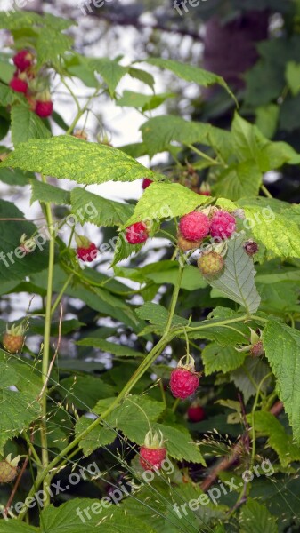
| camera range to the plant stem at <46, 347> | 84 cm |
| the red raspberry at <152, 451> estimated length | 2 cm |
